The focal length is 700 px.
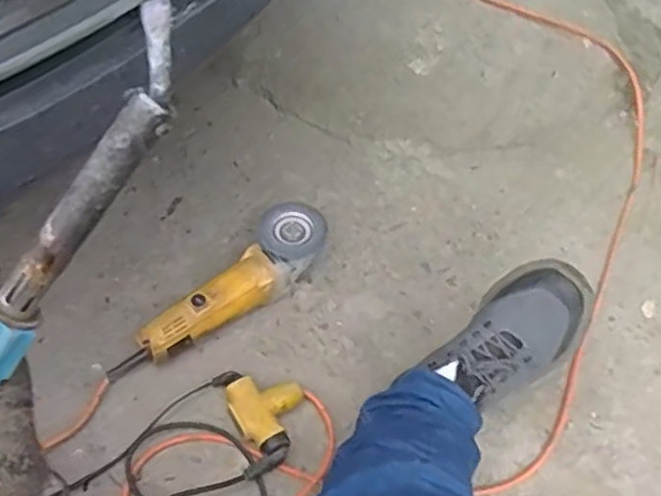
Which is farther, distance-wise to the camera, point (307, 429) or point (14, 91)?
point (307, 429)

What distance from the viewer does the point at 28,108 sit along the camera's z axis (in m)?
0.477

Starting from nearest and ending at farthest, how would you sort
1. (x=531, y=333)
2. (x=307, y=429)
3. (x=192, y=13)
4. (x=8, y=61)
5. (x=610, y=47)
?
(x=8, y=61), (x=192, y=13), (x=531, y=333), (x=307, y=429), (x=610, y=47)

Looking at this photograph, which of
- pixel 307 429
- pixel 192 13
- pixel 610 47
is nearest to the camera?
pixel 192 13

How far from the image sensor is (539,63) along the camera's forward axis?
1021mm

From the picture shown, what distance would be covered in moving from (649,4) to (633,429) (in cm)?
55.9

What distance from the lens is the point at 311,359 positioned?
845mm

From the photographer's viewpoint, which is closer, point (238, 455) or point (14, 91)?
point (14, 91)

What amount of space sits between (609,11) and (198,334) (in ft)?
2.335

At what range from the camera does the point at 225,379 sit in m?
0.800

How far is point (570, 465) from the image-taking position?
0.829 meters

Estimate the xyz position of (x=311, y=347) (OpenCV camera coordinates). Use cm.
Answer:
(-2.4, 12.1, 85.3)

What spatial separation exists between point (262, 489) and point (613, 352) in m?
0.465

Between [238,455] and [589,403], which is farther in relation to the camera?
[589,403]

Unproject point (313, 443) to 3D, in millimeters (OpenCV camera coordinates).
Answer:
(-20, 225, 802)

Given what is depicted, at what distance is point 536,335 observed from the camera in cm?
72.5

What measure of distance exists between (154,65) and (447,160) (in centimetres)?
81.0

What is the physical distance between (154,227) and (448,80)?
1.475ft

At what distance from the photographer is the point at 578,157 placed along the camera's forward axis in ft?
3.389

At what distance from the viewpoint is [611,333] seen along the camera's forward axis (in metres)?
0.920

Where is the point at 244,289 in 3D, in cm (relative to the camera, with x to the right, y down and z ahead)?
(-10.2, 4.9, 81.6)

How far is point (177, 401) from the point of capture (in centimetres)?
78.2

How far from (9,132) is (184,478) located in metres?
0.445
